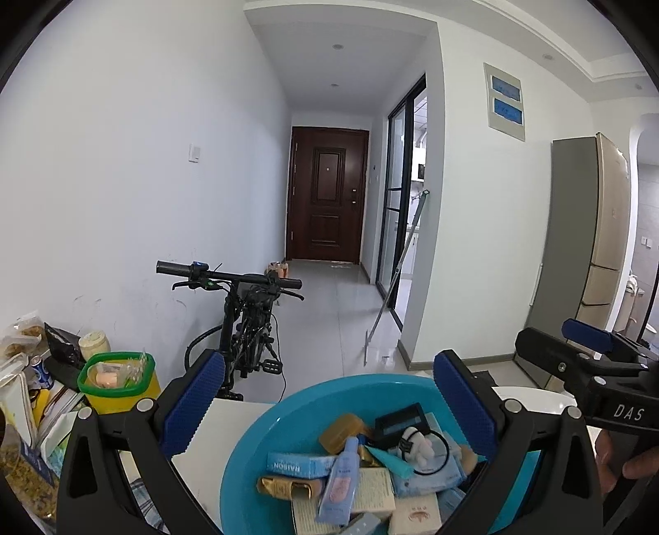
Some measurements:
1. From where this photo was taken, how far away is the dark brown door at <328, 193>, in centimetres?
383.7 centimetres.
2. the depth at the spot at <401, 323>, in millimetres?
2244 millimetres.
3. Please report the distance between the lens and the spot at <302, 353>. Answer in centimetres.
176.4 centimetres.
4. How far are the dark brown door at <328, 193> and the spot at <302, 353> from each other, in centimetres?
280.5 centimetres.
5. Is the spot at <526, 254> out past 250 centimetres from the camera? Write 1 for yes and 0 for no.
0
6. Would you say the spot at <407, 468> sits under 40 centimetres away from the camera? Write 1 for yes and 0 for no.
1
